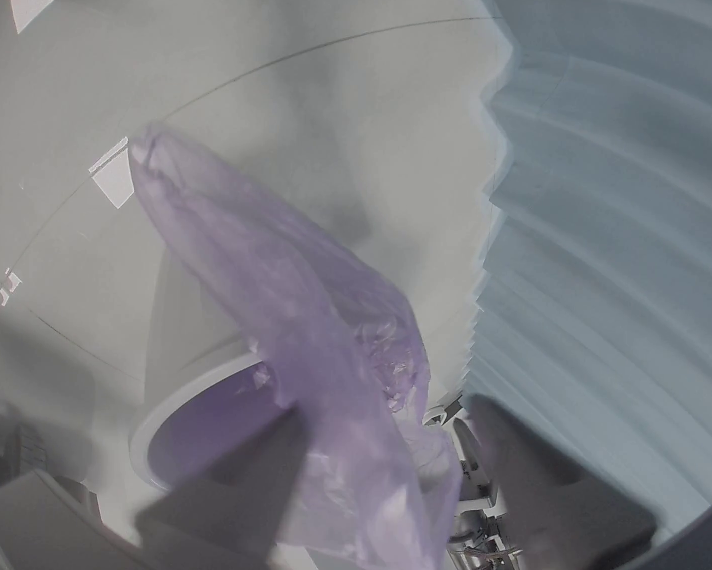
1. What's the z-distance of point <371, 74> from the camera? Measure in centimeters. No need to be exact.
Estimated at 27 centimeters.
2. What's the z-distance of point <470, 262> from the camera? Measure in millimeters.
Around 692 millimeters.
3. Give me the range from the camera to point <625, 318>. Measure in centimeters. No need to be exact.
Looks like 38 centimeters.
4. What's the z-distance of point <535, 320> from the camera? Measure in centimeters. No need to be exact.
It's 65 centimeters away.
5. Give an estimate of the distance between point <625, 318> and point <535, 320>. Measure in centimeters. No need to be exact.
Best guess: 28 centimeters.
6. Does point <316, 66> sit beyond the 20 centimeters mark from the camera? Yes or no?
yes
